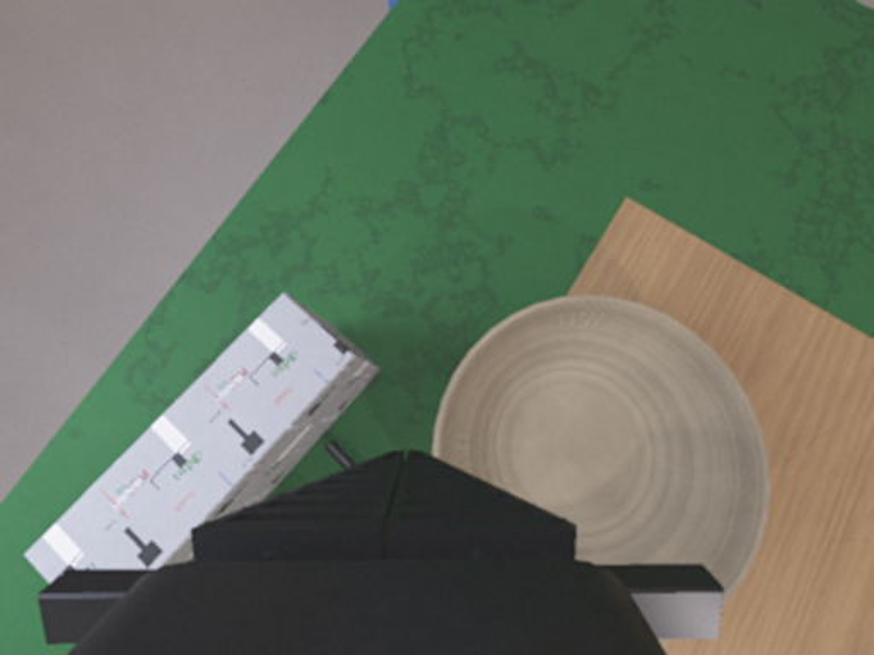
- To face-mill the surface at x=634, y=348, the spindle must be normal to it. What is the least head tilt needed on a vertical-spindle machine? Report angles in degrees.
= 45
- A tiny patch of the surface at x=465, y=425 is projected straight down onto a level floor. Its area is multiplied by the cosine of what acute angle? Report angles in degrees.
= 46
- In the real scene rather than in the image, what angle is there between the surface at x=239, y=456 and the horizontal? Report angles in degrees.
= 0
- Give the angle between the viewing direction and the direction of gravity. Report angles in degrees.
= 10
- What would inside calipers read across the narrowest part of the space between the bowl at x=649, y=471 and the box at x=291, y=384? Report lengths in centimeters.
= 4.1
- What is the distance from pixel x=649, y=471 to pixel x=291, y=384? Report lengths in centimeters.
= 20.3
